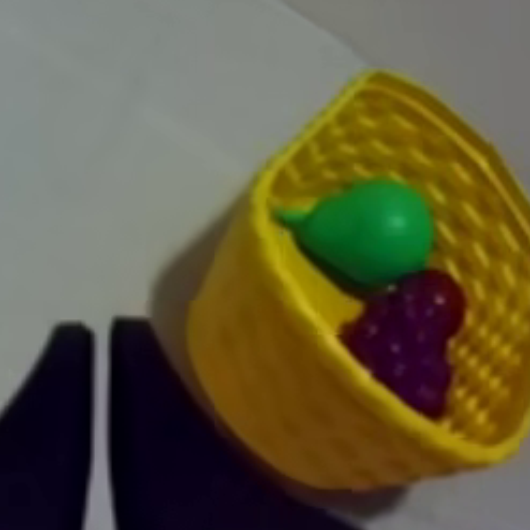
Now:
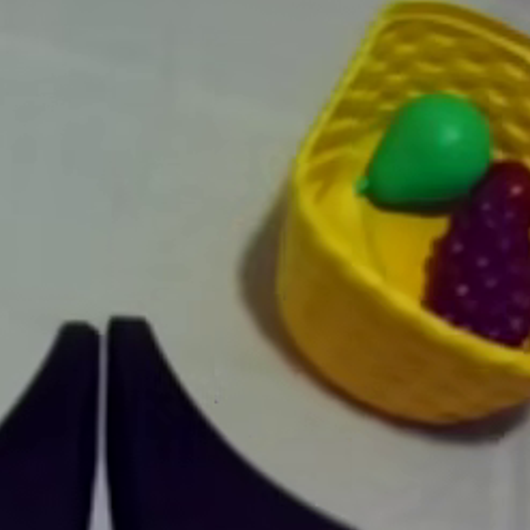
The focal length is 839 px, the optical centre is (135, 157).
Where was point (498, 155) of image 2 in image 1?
[430, 258]
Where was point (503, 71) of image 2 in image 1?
[451, 170]
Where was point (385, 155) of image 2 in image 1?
[321, 219]
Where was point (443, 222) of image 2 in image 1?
[359, 304]
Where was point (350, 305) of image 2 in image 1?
[274, 340]
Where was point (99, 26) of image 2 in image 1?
[72, 17]
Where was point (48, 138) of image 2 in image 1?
out of view
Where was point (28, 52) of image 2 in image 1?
out of view
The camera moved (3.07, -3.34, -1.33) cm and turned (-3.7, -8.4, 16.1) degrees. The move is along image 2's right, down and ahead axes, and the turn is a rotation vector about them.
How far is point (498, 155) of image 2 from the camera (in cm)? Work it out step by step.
Match in image 1: (430, 258)
Lens distortion: too large to triangulate
Depth by eye: about 48.0 cm
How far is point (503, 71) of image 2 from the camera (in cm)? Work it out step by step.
Match in image 1: (451, 170)
Lens distortion: too large to triangulate
Depth by eye: about 45.6 cm
